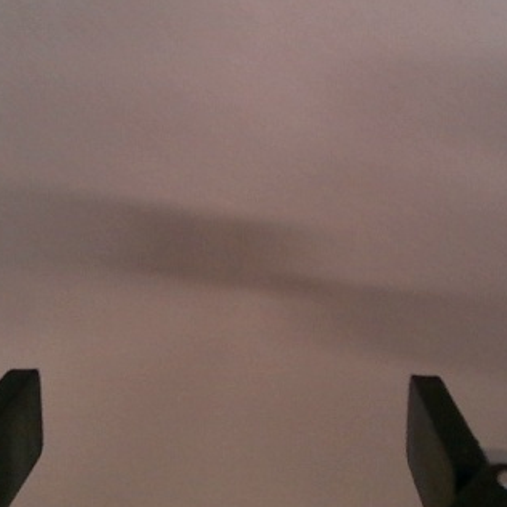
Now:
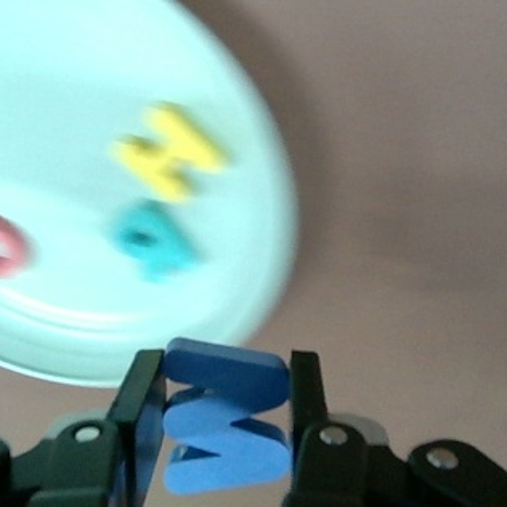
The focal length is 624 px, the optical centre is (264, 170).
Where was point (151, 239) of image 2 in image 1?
out of view
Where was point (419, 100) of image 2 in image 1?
out of view
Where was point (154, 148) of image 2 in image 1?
out of view
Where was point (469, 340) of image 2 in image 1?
out of view
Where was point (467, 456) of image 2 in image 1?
on the gripper
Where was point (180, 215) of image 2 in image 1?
out of view
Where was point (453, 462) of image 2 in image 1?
on the gripper
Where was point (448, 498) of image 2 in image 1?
on the gripper
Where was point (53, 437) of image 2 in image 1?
on the gripper
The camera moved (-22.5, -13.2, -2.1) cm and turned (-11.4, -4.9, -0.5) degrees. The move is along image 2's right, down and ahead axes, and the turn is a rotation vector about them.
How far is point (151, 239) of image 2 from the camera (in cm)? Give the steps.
Same point in image 1: out of view, so can't triangulate
Depth ≈ 25.9 cm
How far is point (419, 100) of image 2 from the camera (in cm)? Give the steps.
Same point in image 1: out of view, so can't triangulate
Depth ≈ 21.9 cm
